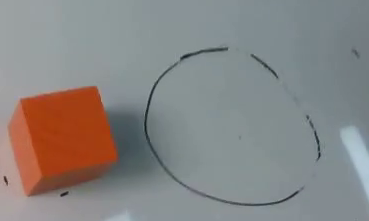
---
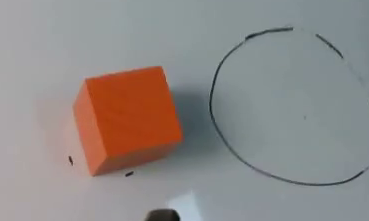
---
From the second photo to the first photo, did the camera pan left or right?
right

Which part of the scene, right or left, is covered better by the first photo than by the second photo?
right

